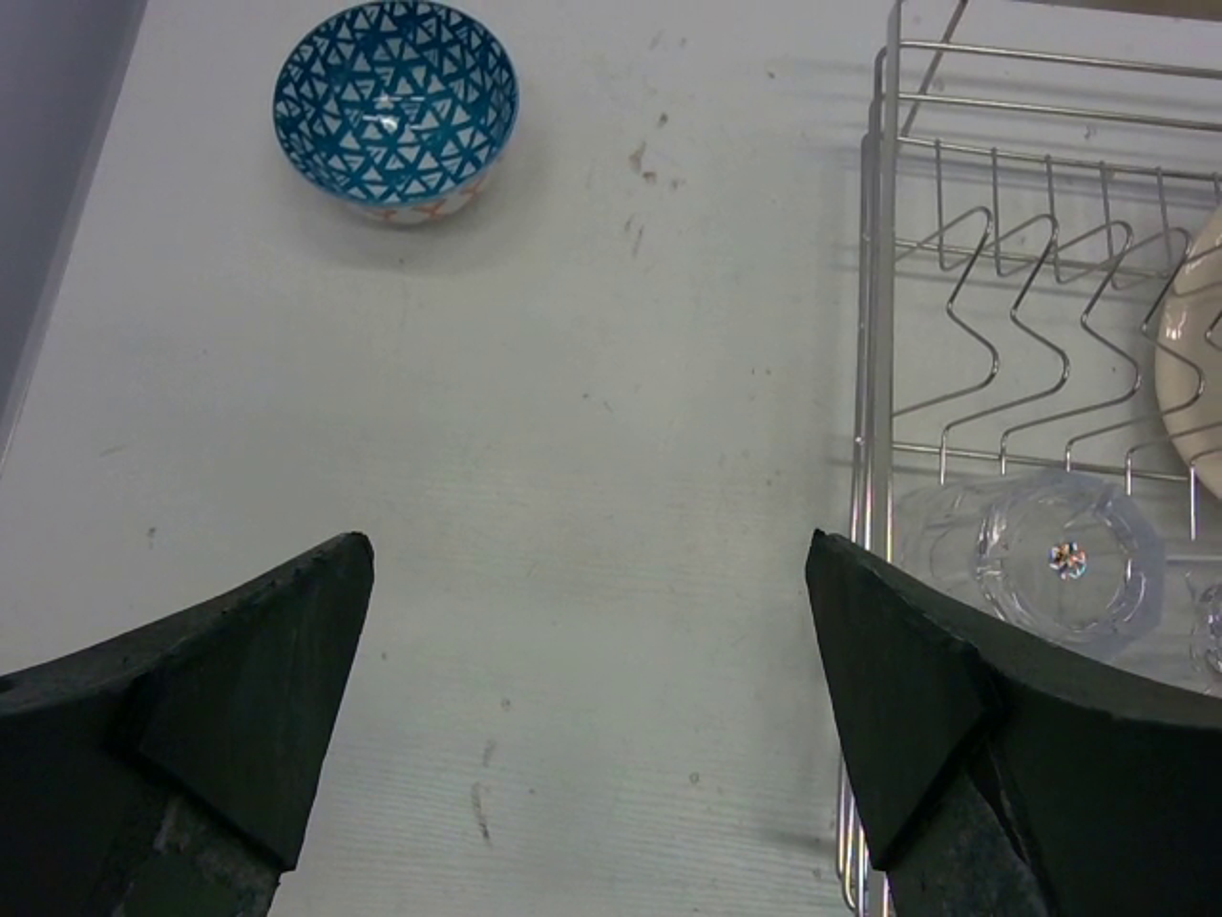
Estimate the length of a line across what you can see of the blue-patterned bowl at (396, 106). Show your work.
Physical span ≈ 10.7 cm
Edges: (297, 44), (493, 161)
Span in the image = √((493 - 297)² + (161 - 44)²) = 228 px
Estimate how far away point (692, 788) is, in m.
0.34
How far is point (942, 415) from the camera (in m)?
0.38
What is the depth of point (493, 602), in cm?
35.5
